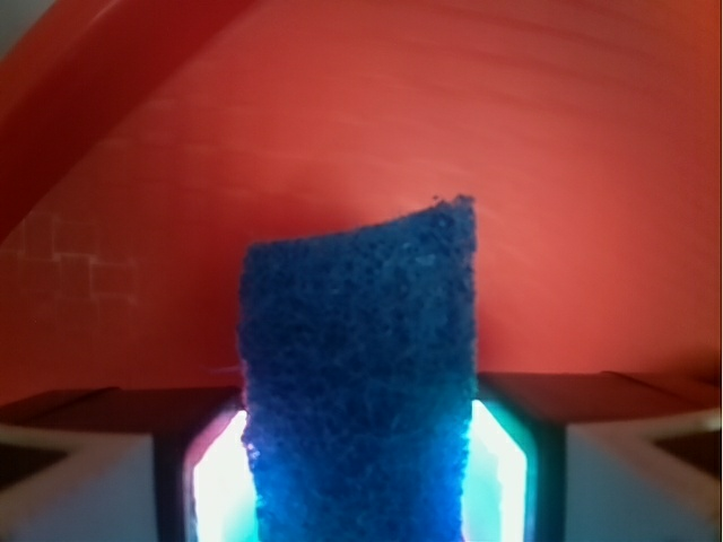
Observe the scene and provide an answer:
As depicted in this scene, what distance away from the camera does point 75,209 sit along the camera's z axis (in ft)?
0.31

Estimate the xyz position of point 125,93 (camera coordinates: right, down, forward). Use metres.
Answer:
(-0.056, -0.047, 0.091)

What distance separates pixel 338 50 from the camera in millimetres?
95

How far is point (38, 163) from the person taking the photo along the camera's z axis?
3.48 inches

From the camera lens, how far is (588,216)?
4.20 inches

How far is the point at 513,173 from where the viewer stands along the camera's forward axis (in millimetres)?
103

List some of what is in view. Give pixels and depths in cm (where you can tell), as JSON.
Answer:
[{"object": "blue sponge", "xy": [355, 363]}, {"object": "orange tray", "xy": [507, 169], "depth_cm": 10.3}]

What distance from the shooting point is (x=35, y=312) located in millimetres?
98

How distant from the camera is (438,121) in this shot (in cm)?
10.0

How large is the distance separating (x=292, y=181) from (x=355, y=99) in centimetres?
2.7

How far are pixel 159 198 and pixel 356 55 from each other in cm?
6.4

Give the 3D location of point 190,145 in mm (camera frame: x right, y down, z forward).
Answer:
(-40, -34, 96)

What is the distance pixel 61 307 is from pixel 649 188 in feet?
0.58

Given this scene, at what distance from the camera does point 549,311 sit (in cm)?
10.9

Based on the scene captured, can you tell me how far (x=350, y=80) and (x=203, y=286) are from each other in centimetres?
6.7
